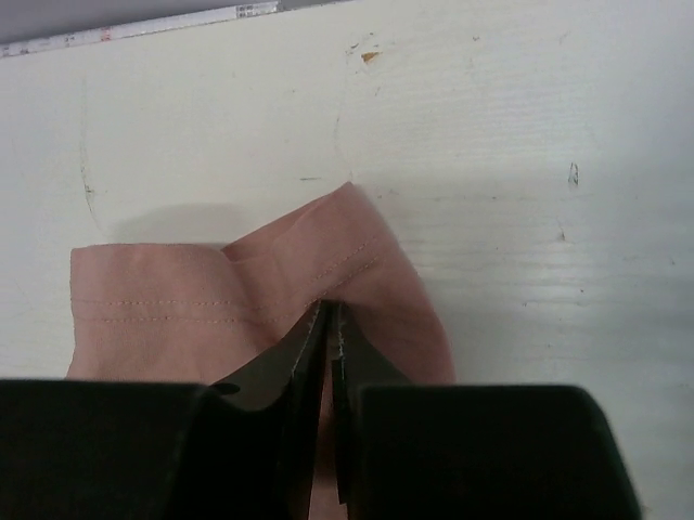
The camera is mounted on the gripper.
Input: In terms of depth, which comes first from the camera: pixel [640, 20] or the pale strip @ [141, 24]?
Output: Pixel [640, 20] is closest.
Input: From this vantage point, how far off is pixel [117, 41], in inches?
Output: The camera is 7.2 in from pixel [117, 41].
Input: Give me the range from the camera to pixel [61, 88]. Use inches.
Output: I'd estimate 7.5 in.
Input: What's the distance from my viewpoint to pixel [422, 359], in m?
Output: I'd say 0.141 m.
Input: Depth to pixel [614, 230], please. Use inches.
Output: Estimated at 5.0 in.
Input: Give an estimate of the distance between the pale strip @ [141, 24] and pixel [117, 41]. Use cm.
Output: I get 1.3 cm.
